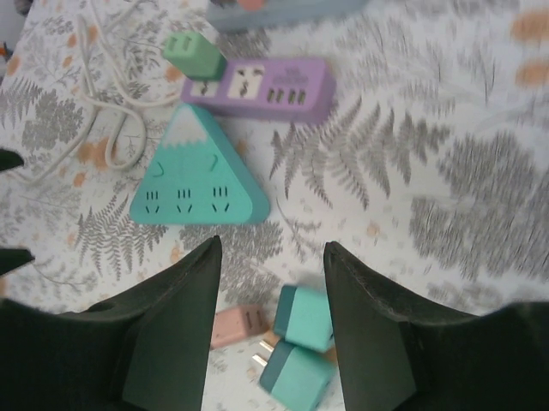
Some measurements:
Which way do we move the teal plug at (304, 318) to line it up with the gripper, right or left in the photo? left
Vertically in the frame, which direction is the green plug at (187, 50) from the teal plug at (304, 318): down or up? up
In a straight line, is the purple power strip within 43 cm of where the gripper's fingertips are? yes
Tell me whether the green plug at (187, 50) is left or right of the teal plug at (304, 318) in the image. left
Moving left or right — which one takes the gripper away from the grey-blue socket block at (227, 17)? right
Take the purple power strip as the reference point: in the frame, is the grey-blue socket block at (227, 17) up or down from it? up
